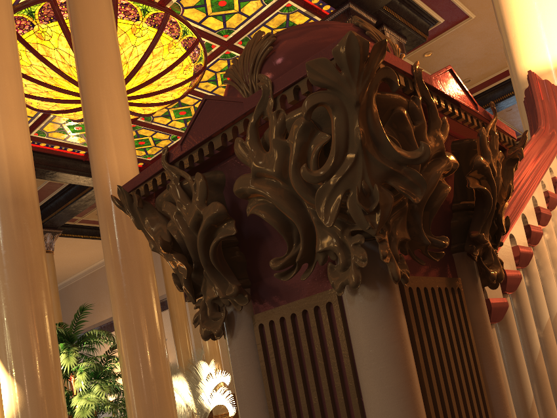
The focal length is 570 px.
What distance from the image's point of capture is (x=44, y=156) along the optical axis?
11003mm

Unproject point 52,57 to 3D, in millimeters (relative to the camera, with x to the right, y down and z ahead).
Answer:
(-2852, -1846, 7859)

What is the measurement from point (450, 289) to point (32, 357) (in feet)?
10.8

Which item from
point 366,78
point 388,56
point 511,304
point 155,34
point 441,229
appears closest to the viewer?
point 366,78

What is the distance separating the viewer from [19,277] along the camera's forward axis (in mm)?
3636

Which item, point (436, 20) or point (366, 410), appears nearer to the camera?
point (366, 410)

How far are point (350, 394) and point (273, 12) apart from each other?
8.18m

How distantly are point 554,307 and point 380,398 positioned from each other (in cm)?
115

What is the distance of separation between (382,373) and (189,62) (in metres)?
8.52

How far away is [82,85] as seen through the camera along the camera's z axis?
15.6ft

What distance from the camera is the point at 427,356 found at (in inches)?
27.4

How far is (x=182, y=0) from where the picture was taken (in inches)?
313

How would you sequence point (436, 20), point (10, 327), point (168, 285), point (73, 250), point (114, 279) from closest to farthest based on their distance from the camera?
1. point (10, 327)
2. point (114, 279)
3. point (436, 20)
4. point (168, 285)
5. point (73, 250)

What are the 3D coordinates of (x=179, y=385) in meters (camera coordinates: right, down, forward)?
(-1.81, 3.25, 10.33)

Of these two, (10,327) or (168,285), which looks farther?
(168,285)

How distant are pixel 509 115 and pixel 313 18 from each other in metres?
6.62

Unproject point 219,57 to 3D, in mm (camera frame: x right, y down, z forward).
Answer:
(-899, -2221, 9209)

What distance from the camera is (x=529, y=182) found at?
1.63m

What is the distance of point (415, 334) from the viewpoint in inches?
27.3

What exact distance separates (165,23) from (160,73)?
2.49 ft

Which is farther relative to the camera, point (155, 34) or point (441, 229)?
point (155, 34)

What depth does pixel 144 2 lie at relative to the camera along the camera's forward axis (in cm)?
769

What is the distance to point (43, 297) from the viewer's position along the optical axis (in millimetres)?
3686
